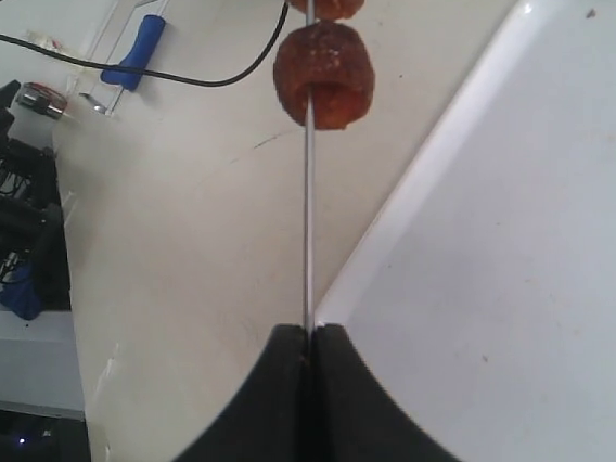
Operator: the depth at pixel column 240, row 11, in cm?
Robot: Approximately 70.2 centimetres.
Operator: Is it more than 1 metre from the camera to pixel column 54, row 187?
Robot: yep
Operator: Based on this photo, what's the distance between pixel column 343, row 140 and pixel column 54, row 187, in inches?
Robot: Estimated: 47.0 inches.
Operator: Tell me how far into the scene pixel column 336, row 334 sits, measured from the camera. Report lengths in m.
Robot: Depth: 0.111 metres.
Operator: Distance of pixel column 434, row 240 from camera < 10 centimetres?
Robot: nope
